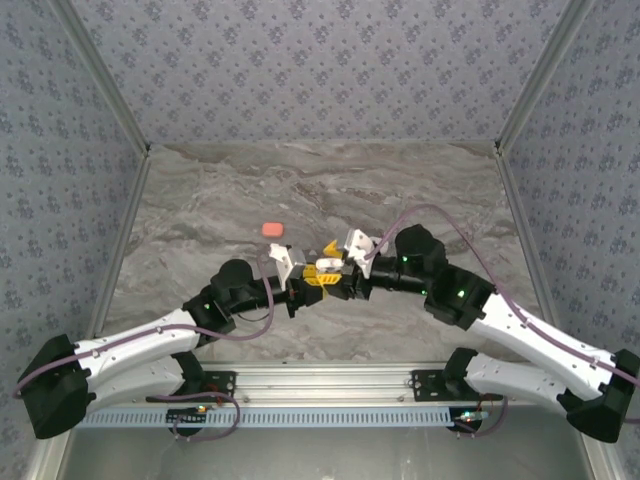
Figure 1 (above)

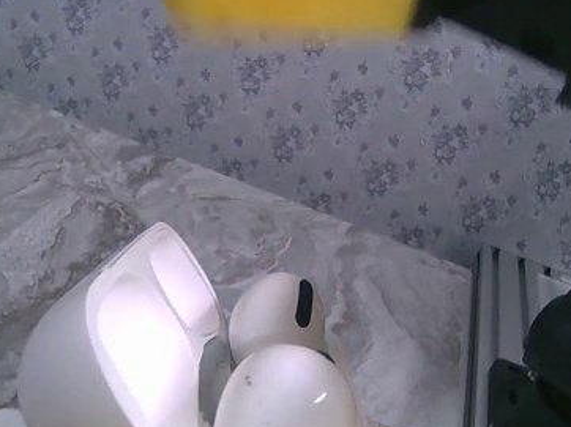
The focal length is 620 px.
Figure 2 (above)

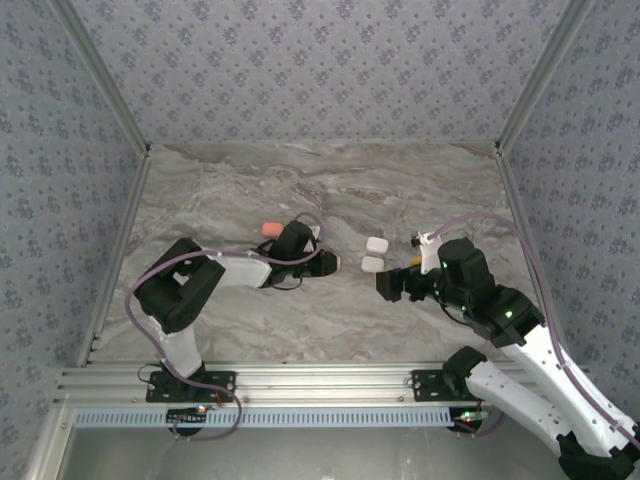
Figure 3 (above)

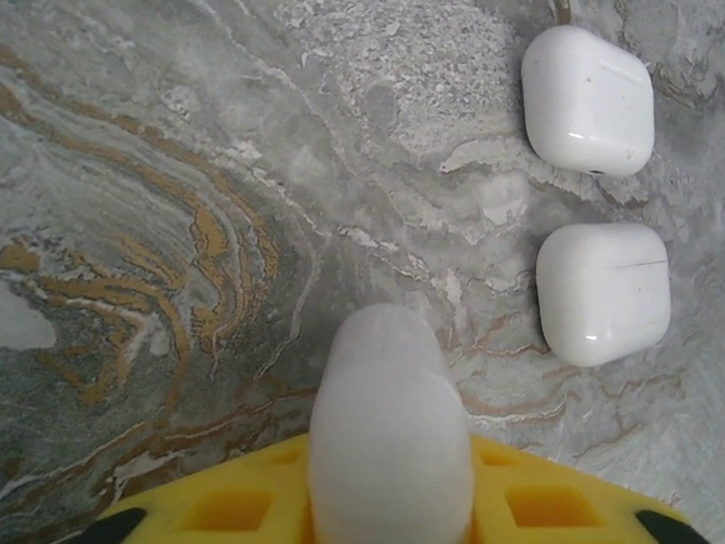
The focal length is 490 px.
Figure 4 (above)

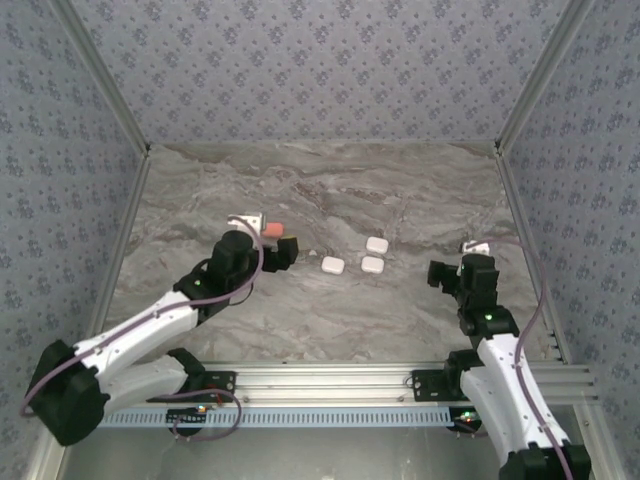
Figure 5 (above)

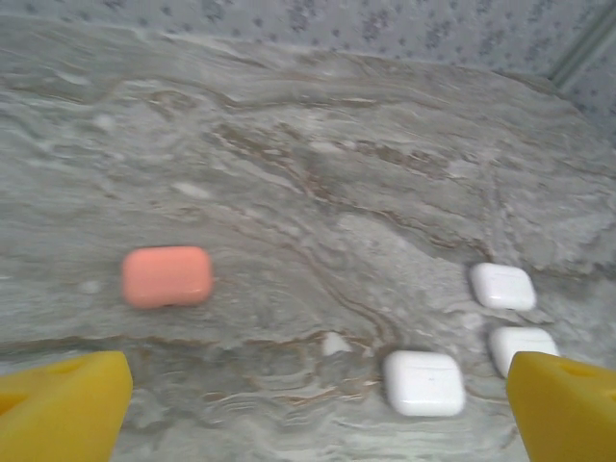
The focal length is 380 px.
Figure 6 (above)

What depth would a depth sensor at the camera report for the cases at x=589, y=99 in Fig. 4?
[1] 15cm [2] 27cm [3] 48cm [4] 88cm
1

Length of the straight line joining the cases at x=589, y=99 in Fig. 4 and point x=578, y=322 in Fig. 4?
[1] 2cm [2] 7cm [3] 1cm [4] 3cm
2

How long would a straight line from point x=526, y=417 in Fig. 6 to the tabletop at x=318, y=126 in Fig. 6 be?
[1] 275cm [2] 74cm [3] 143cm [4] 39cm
4

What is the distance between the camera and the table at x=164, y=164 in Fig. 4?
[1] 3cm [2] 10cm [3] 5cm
2

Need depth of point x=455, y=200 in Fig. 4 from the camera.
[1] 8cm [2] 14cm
2

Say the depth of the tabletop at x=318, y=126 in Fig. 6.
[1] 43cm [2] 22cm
1

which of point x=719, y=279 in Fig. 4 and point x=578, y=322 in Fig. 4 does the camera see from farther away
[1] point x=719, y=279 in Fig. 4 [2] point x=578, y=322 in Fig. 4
1

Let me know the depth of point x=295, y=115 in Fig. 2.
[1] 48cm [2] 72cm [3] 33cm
2

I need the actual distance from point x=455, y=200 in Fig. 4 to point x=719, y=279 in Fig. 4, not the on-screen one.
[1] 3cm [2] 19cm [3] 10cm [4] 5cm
2

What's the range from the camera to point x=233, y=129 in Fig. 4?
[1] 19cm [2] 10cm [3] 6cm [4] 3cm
2

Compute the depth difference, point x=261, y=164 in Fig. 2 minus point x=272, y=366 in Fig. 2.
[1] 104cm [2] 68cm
2

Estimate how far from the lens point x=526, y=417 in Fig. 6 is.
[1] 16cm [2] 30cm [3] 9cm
3

